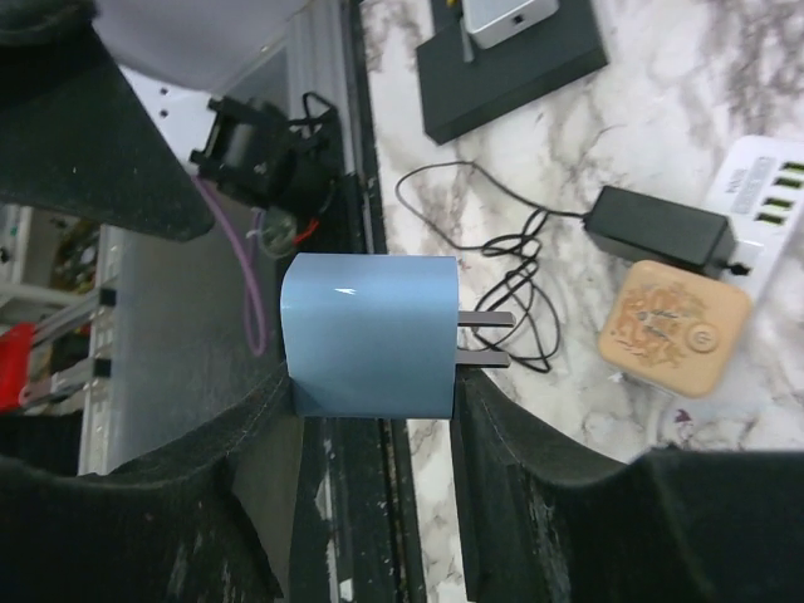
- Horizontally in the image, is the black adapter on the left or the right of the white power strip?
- left
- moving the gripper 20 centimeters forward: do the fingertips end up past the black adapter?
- yep
